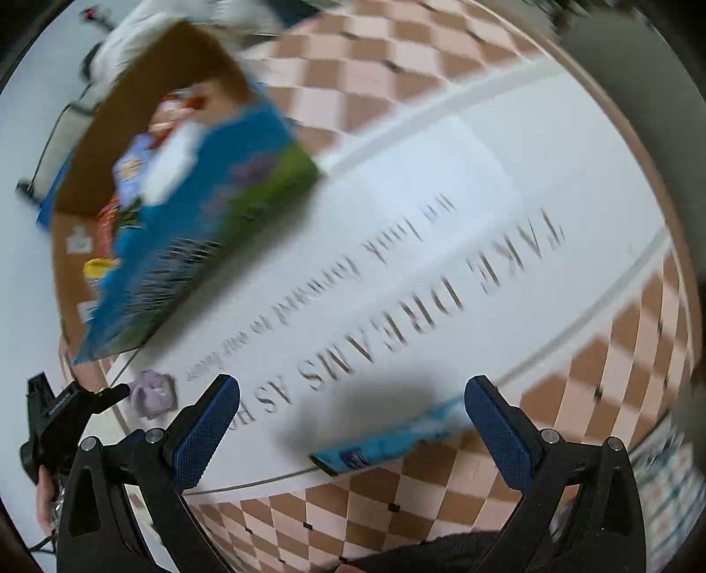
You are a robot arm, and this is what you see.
(1) Locate the flat blue packet and estimate the distance from the camera (cm).
Solution: (388, 441), 19.7cm
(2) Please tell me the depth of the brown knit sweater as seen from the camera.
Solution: I can't tell, because I don't see any brown knit sweater.
(3) camera to the point at (226, 157) distance pls
Solution: About 11.7cm
(4) how far is it the point at (185, 344) to the point at (297, 218)
Solution: About 17.7cm
